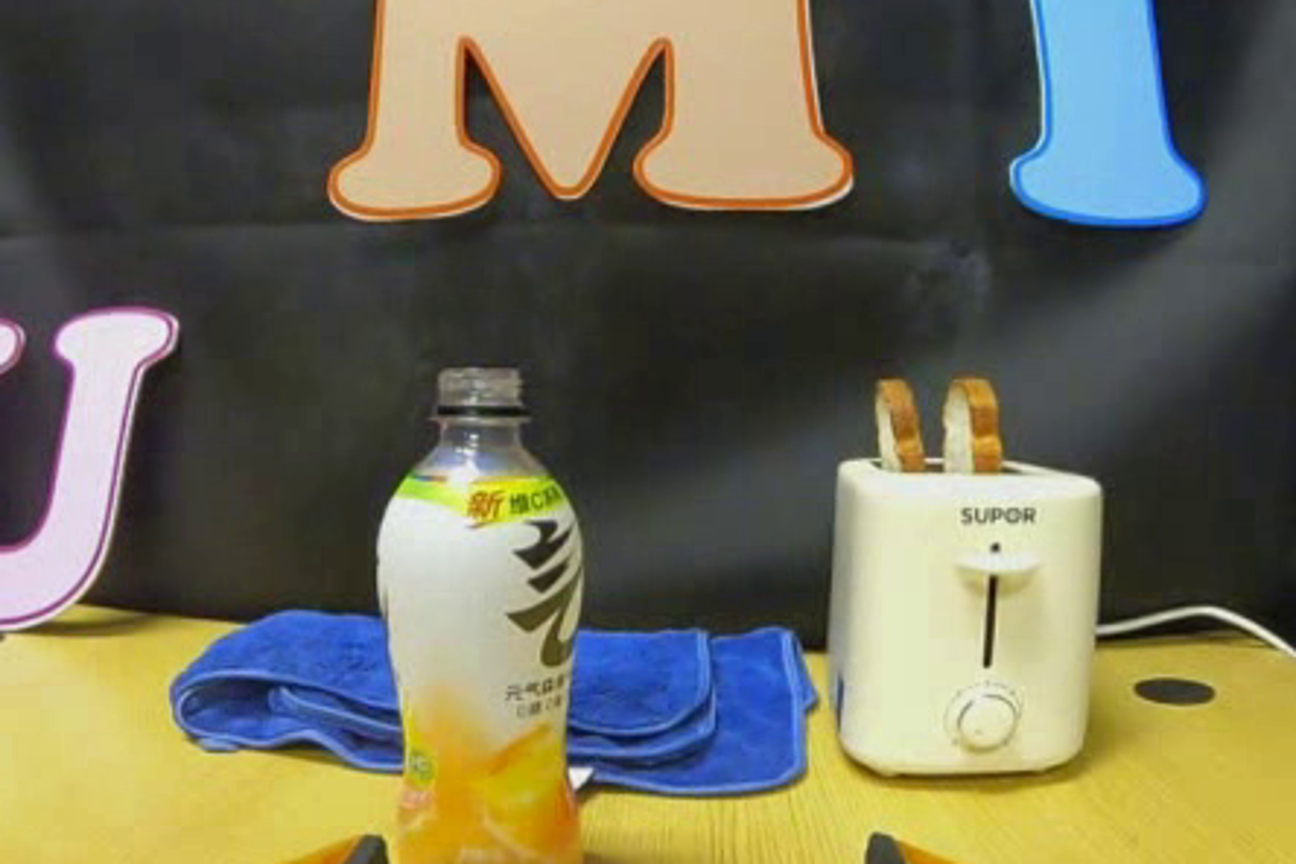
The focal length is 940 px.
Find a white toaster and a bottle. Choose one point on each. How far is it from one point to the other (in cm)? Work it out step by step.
White toaster: at (964, 550), depth: about 39.3 cm
Bottle: at (474, 535), depth: about 25.2 cm
Difference across the image: about 18.7 cm
Depth difference = 39.3 - 25.2 = 14.1 cm
Total distance = sqrt(difference across the image^2 + depth difference^2) = sqrt(18.7^2 + 14.1^2) = 23.4 cm
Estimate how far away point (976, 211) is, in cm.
59.7
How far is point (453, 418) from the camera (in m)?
0.267
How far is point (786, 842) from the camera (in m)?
0.354
